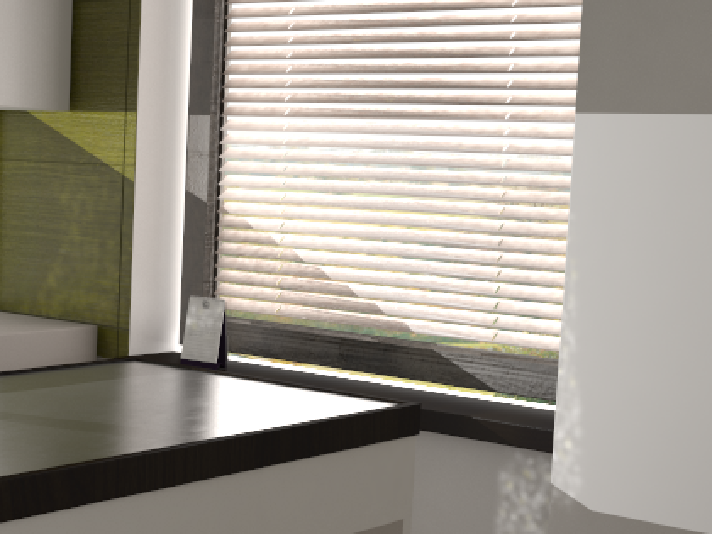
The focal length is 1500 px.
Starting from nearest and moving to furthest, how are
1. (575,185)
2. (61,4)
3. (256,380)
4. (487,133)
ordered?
(256,380)
(575,185)
(487,133)
(61,4)

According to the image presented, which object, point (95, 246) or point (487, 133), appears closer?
point (487, 133)

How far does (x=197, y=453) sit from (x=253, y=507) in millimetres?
170

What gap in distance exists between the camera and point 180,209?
3.90m

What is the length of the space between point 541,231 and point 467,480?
0.56 m

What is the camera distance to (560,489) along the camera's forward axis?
2.98m

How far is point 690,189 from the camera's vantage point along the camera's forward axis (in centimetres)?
281

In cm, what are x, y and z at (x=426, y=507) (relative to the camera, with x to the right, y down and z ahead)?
(15, 52, 329)

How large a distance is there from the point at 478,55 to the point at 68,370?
123cm

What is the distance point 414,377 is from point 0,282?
1.26 m

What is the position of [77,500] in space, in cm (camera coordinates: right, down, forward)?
(-35, 30, 188)

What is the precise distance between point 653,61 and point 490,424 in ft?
2.63

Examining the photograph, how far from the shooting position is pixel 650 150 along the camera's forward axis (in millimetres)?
2854

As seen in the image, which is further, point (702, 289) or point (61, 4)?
point (61, 4)

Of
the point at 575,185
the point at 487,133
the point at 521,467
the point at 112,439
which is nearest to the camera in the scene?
the point at 112,439

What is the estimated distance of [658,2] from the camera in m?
2.84

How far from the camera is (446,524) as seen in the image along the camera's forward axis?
326 centimetres

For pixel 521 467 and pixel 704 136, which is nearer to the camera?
pixel 704 136

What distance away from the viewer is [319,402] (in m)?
2.52

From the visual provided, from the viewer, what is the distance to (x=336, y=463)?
7.75ft

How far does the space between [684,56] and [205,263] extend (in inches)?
57.4

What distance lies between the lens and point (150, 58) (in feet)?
12.3

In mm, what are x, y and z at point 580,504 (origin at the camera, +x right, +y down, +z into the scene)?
(431, 460, 2954)
